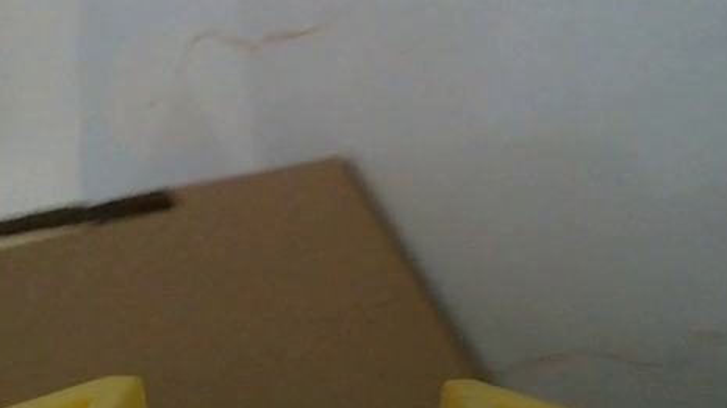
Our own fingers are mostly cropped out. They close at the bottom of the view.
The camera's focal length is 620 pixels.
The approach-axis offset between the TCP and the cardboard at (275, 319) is 1.2 in.
